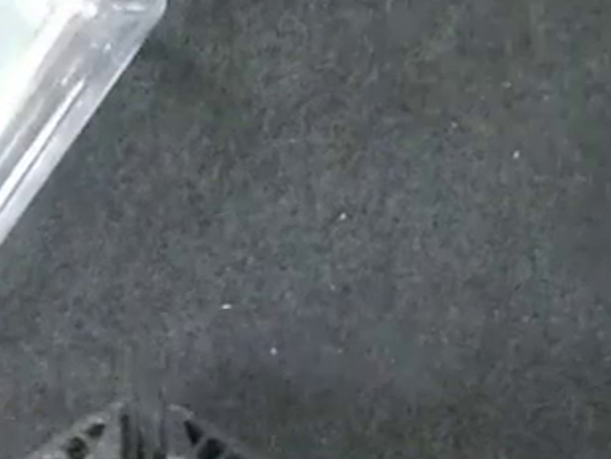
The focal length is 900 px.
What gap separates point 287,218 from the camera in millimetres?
145

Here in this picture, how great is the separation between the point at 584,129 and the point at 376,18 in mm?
37

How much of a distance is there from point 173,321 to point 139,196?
21 mm

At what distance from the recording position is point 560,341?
0.145 metres

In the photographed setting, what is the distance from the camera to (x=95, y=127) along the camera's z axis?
0.144 meters

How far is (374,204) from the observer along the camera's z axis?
147 millimetres

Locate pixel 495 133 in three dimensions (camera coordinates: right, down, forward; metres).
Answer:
(0.030, -0.015, 0.150)

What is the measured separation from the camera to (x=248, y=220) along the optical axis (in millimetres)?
144

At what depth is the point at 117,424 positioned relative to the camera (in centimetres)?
12.2

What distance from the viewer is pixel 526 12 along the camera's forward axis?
0.154 m

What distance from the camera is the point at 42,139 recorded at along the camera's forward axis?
5.57 inches

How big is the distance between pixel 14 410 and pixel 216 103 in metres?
0.058

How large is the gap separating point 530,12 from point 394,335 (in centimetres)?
5.6

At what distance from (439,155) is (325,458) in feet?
0.168

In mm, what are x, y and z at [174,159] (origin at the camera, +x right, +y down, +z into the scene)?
(-21, -11, 145)

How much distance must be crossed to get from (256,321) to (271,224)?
16mm

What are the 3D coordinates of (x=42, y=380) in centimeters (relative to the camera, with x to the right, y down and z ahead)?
(-4.1, 2.3, 13.5)

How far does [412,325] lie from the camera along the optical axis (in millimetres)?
144
